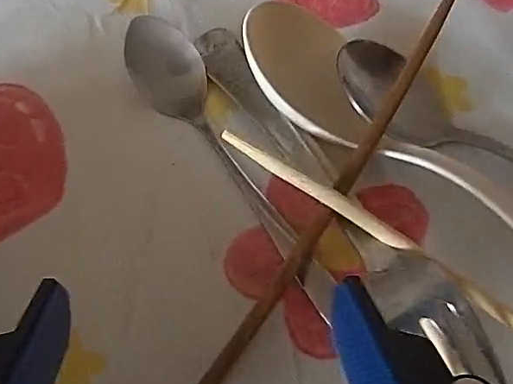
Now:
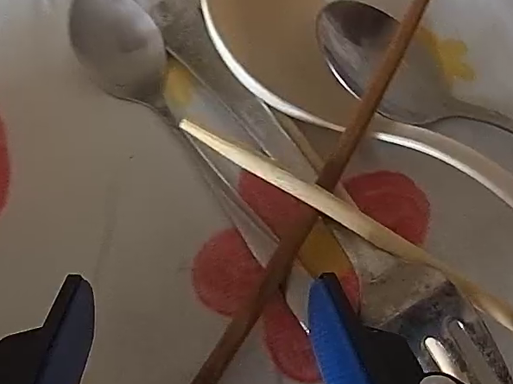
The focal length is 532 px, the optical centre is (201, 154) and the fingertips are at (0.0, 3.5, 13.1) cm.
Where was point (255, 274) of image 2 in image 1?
[278, 265]
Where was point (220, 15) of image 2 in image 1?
[256, 47]
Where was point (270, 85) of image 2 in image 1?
[296, 107]
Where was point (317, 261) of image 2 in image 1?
[334, 260]
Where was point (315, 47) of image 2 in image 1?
[335, 77]
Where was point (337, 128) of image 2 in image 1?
[351, 145]
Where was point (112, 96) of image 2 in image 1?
[160, 112]
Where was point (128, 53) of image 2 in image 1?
[175, 76]
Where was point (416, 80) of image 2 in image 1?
[421, 110]
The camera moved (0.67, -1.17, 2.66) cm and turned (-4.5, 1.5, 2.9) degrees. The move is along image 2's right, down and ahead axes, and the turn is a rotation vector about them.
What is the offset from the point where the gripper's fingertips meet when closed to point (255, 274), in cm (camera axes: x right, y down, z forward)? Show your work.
Match in image 1: (278, 265)
Lens distortion: small
With the camera's turn undone = (278, 265) rotated by (4.5, -1.5, -2.9) degrees = (267, 218)
Shift in y = 218 − 274 = -56 px
Pixels from centre = 218 − 154 = 64 px
Depth = (focal length × move down − pixels from centre × move ahead) / shift = (532 × (-1.17) − 64 × 2.66) / (-56) = (-622.44 − 170.24) / (-56) = -792.68 / (-56) = 14.2 cm
Right of the camera = (x − centre x) × depth / focal length = (255 − 201) × 14.2 / 532 = 1.4 cm
Down from the camera = (y − centre y) × depth / focal length = (274 − 154) × 14.2 / 532 = 3.2 cm
From the fingertips = (right, down, depth) − fingertips = (1.4, 3.2, 14.2) − (0.0, 3.5, 13.1) = (1.4, -0.3, 1.1) cm
Between the fingers? maybe
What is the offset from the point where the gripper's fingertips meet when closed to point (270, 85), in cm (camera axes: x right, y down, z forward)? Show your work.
Match in image 1: (296, 107)
Lens distortion: small
With the camera's turn undone = (296, 107) rotated by (4.5, -1.5, -2.9) degrees = (279, 60)
Shift in y = 60 − 85 = -25 px
Pixels from centre = 60 − 154 = -94 px
Depth = (focal length × move down − pixels from centre × move ahead) / shift = (532 × (-1.17) − (-94) × 2.66) / (-25) = (-622.44 − (-250.04)) / (-25) = -372.4 / (-25) = 14.9 cm
Right of the camera = (x − centre x) × depth / focal length = (270 − 201) × 14.9 / 532 = 1.9 cm
Down from the camera = (y − centre y) × depth / focal length = (85 − 154) × 14.9 / 532 = -1.9 cm
From the fingertips = (right, down, depth) − fingertips = (1.9, -1.9, 14.9) − (0.0, 3.5, 13.1) = (1.9, -5.4, 1.8) cm
Between the fingers? no
